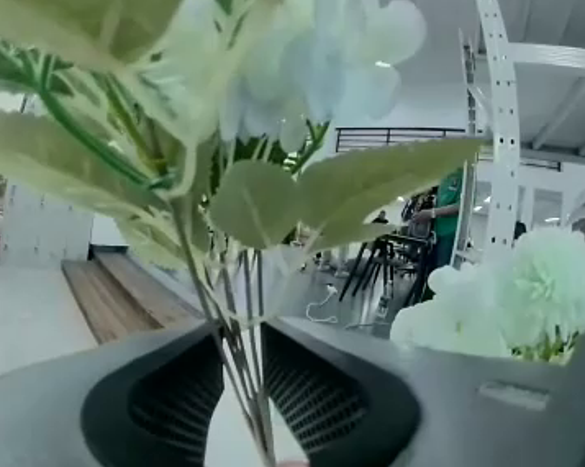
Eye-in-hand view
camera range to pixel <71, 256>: 194 centimetres
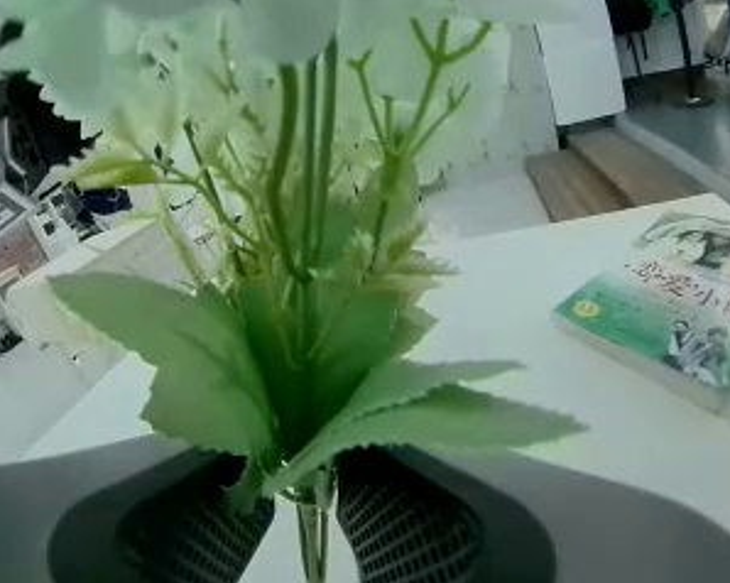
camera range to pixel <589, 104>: 230 centimetres
